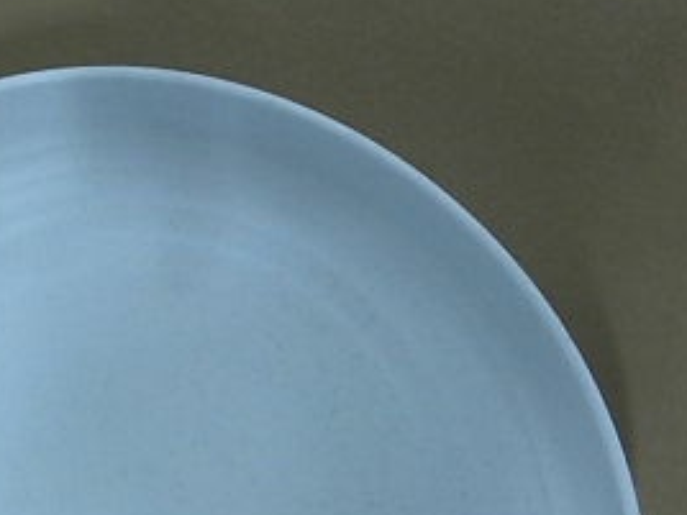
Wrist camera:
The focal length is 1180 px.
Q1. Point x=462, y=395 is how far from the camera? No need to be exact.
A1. 27 centimetres

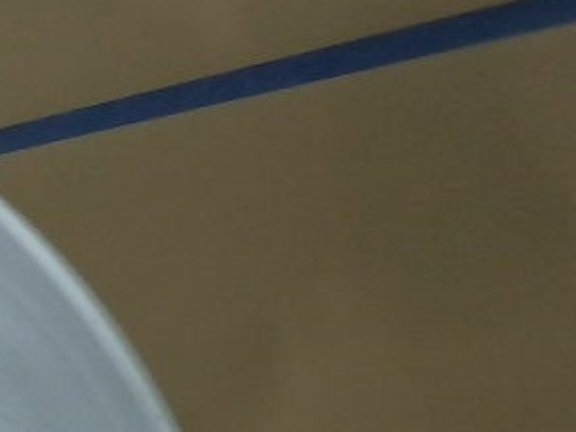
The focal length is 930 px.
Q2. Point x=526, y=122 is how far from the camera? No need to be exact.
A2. 28 centimetres

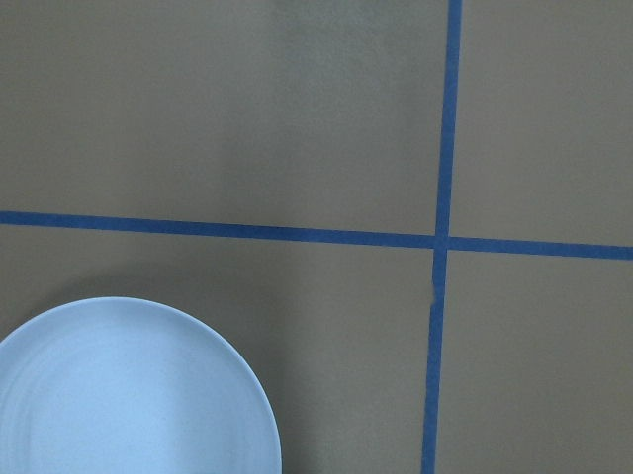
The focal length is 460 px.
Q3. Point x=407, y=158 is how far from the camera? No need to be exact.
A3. 34 centimetres

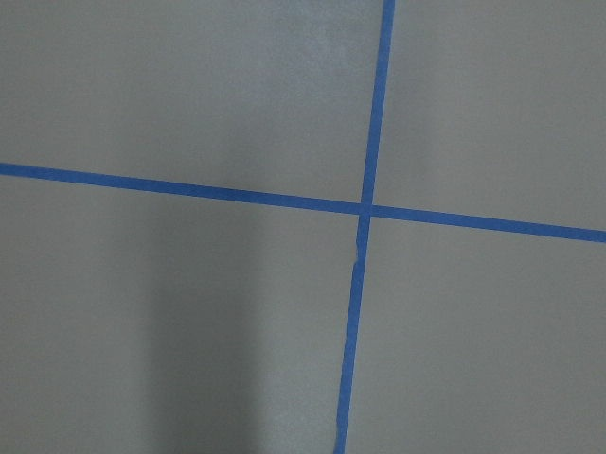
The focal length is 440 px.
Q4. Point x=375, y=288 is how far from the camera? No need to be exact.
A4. 37 centimetres

